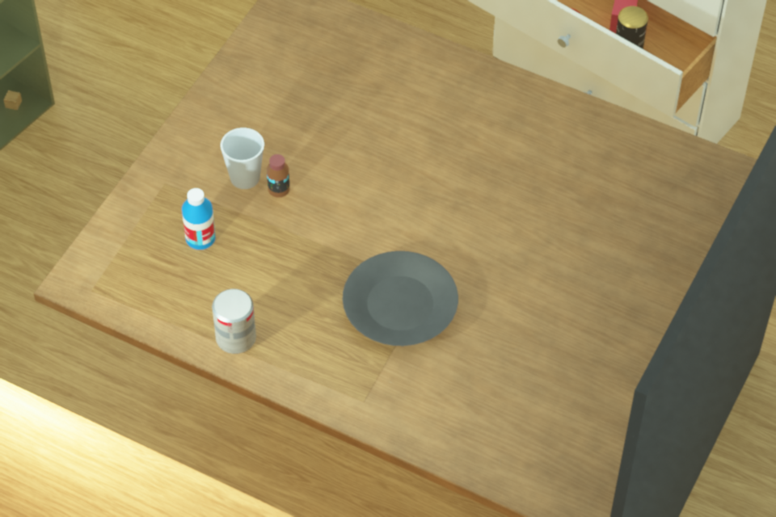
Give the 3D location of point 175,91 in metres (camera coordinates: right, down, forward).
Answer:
(-0.517, -0.407, 4.895)

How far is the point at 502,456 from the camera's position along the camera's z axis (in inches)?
140.18

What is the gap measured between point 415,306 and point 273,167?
1.271 ft

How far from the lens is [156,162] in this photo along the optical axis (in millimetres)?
3948

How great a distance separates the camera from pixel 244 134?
3.878m

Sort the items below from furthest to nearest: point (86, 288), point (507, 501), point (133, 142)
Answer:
point (133, 142), point (86, 288), point (507, 501)

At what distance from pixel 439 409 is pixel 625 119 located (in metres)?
0.780

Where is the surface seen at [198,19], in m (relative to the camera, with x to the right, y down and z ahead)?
(-0.475, -0.598, 5.034)

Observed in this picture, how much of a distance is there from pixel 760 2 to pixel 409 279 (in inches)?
48.25

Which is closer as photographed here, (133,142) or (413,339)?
(413,339)

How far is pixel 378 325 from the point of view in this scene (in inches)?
146.34

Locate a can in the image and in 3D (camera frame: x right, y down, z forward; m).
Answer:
(234, 321), at (-0.274, 0.112, 3.597)

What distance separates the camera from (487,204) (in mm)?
3890

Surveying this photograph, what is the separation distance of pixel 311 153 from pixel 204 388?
0.700 metres

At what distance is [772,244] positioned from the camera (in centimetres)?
380.5

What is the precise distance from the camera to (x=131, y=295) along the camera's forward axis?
12.338 ft

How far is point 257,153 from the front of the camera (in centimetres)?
389.6

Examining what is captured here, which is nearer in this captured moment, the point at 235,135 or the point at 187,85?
the point at 235,135
